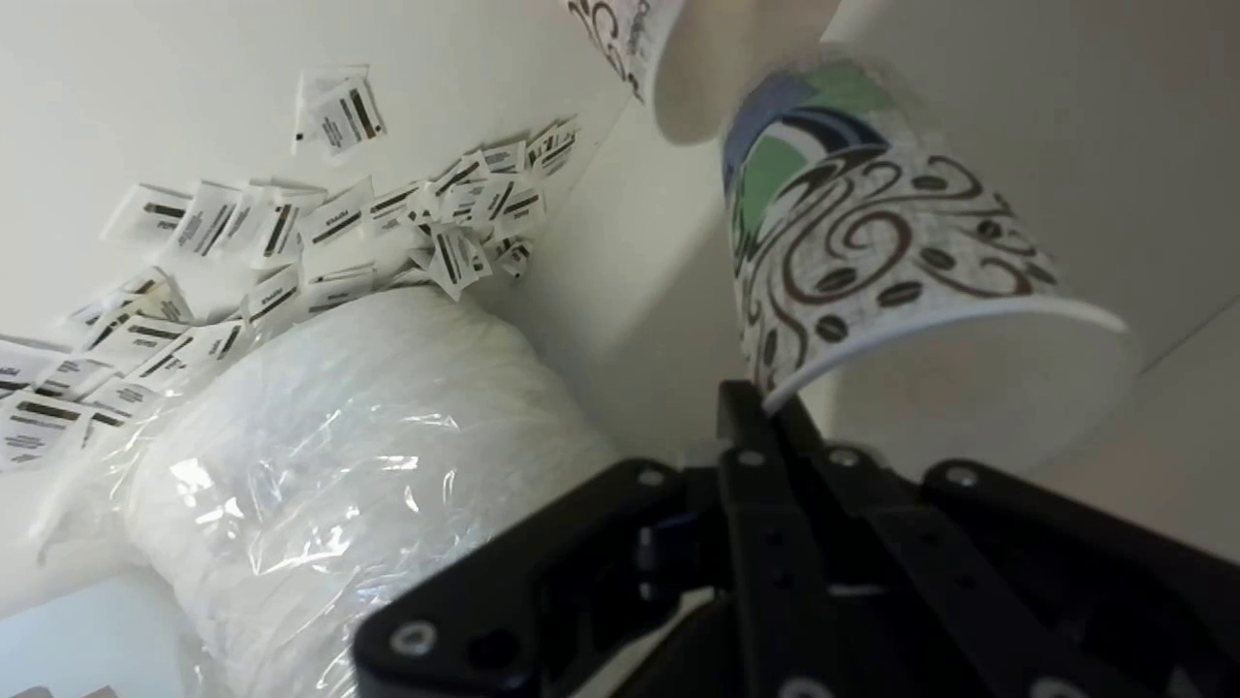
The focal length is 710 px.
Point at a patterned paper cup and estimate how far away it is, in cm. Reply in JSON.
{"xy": [914, 321], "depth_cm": 13.2}
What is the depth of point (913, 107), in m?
0.187
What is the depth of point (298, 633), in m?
0.287
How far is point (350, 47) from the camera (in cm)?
26.4
